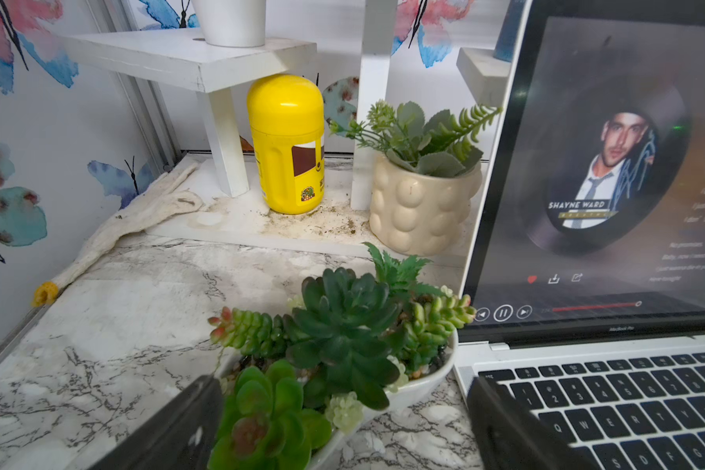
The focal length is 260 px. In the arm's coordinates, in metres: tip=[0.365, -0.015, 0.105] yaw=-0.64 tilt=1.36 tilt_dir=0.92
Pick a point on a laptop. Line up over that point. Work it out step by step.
Laptop: at (589, 281)
Going straight down, the gripper lands at: (338, 435)
Gap right in the picture ≈ 0.181 m
Gap up in the picture ≈ 0.090 m
Picture right, in the arm's axes = (cos(yaw), sin(yaw)) = (cos(-0.64), sin(-0.64)) = (0.802, -0.597)
Picture up, in the arm's axes = (-sin(yaw), cos(yaw)) = (0.597, 0.802)
Move = gap right × picture right + gap up × picture up = 0.181 × (0.802, -0.597) + 0.090 × (0.597, 0.802) = (0.199, -0.036) m
New position = tip + move = (0.365, -0.015) + (0.199, -0.036) = (0.564, -0.051) m
Length of the move = √(0.199² + (-0.036)²) = 0.202 m
Already lined up (within 0.02 m)? 0.202 ≥ 0.02, so no
